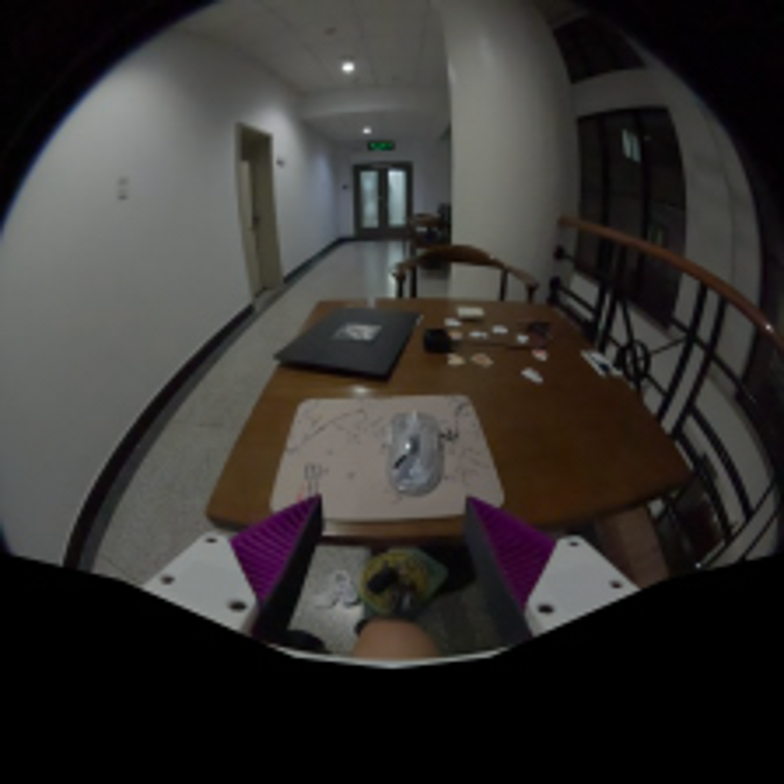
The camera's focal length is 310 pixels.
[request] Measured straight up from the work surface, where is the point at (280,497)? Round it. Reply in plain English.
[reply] Relative to the work surface, the height of the point at (280,497) is 0.00 m.
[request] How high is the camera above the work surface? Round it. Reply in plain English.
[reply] The camera is 0.29 m above the work surface.
